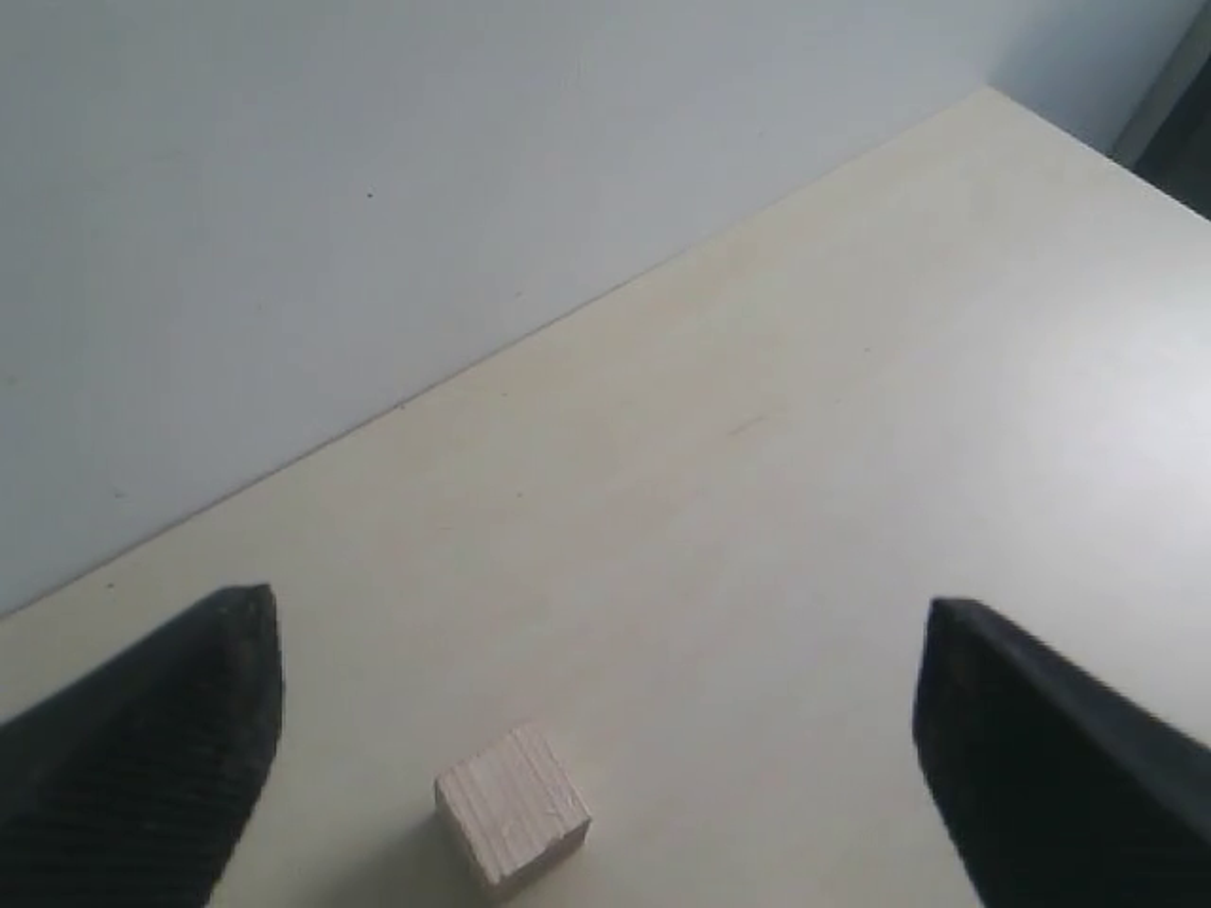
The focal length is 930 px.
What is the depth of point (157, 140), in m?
0.34
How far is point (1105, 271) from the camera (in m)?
0.70
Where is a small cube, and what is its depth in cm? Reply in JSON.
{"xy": [513, 806], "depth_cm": 38.8}
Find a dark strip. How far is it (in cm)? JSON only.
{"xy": [1181, 116], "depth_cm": 121.5}
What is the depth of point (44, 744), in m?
0.08
